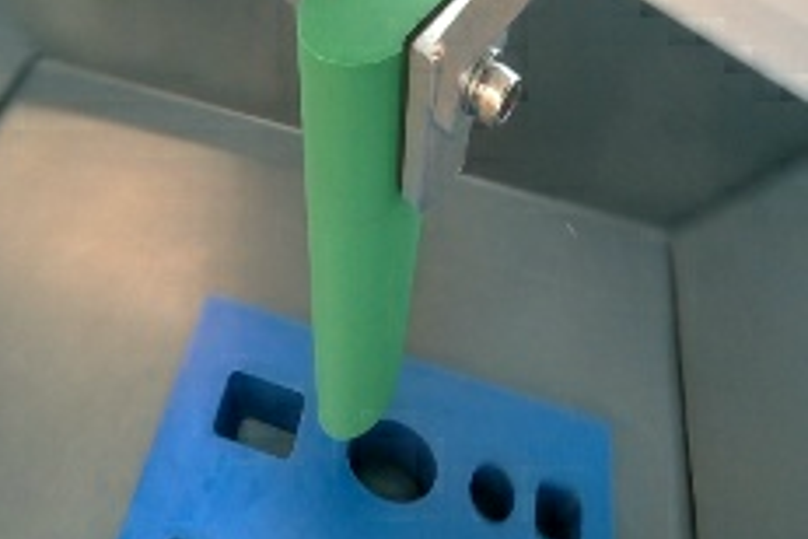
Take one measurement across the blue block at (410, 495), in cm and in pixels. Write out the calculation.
Real size ≈ 23.7 cm
Endpoints: (134, 495), (610, 495)
Size in pixels = 610 - 134 = 476 px
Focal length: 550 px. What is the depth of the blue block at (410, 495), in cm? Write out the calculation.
Distance = focal length × real size / size in pixels = 550 × 23.7 / 476 = 27.4 cm
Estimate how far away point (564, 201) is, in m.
0.421
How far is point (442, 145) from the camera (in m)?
0.127
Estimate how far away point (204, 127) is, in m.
0.447
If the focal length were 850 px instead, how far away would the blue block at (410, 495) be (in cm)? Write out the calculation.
Distance = focal length × real size / size in pixels = 850 × 23.7 / 476 = 42.3 cm
